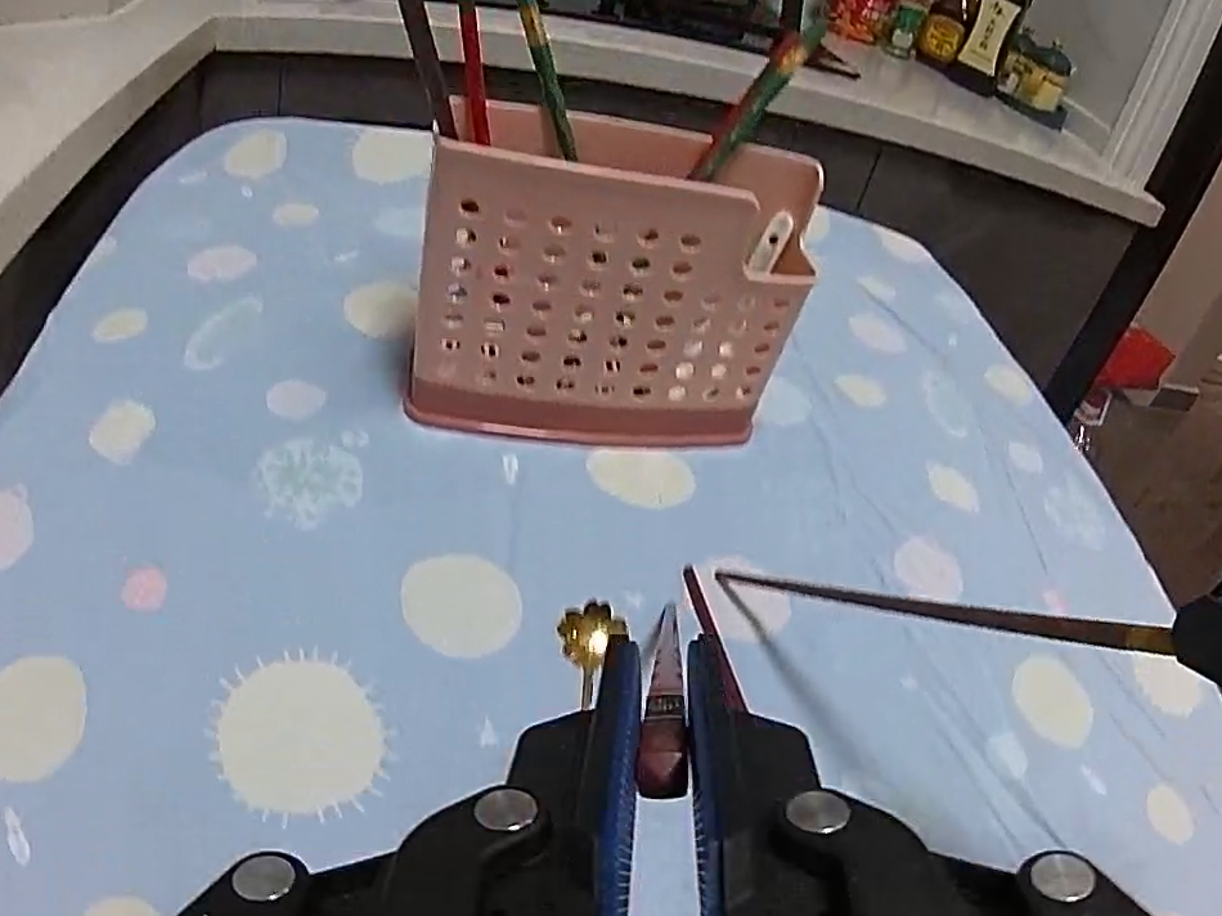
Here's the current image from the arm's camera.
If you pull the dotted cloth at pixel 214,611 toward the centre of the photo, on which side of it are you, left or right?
Right
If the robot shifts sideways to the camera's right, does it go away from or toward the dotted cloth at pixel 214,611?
Away from
